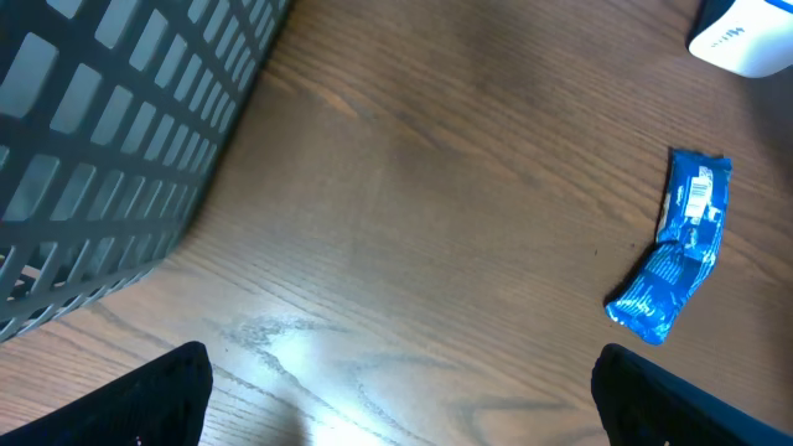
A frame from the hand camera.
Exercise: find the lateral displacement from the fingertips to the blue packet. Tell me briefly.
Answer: From here, 25.7 centimeters to the right.
